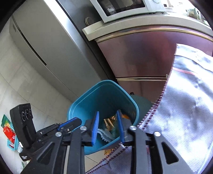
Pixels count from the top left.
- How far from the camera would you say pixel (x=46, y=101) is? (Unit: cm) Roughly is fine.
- Around 98 centimetres.
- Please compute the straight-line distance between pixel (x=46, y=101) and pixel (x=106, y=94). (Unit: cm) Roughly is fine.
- About 114 centimetres, straight-line.
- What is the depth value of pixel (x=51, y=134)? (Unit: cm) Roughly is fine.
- 15 centimetres from the camera.
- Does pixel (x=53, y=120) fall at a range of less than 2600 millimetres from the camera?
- yes
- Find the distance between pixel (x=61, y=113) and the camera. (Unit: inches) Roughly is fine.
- Around 47 inches.
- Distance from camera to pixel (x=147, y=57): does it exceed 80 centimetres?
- no
